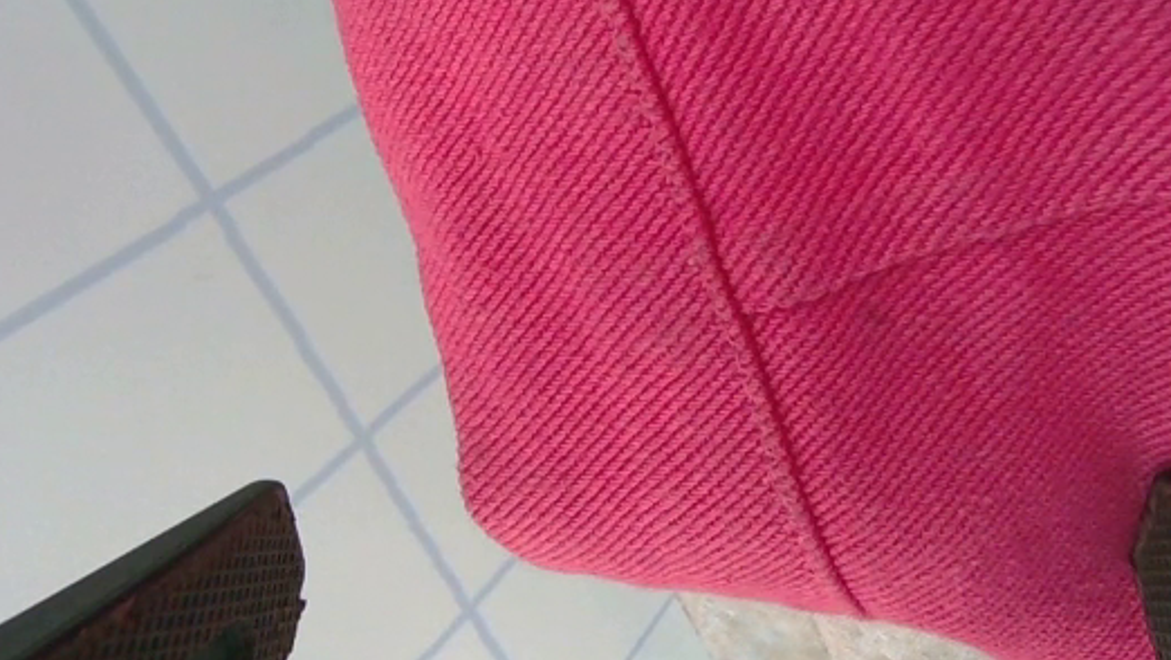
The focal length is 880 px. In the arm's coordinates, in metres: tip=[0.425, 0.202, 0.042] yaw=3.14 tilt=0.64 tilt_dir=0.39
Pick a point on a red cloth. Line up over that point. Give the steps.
Red cloth: at (893, 79)
Going straight down, the gripper lands at: (718, 526)
Gap right in the picture ≈ 0.006 m
Gap up in the picture ≈ 0.049 m
Picture right, in the arm's axes = (cos(yaw), sin(yaw)) = (cos(3.14), sin(3.14)) = (-1.000, 0.002)
Picture up, in the arm's axes = (-sin(yaw), cos(yaw)) = (-0.002, -1.000)
Move = gap right × picture right + gap up × picture up = 0.006 × (-1.000, 0.002) + 0.049 × (-0.002, -1.000) = (-0.006, -0.049) m
New position = tip + move = (0.425, 0.202) + (-0.006, -0.049) = (0.419, 0.153) m
Length of the move = √((-0.006)² + (-0.049)²) = 0.049 m
Already lined up (within 0.02 m)? 0.049 ≥ 0.02, so no
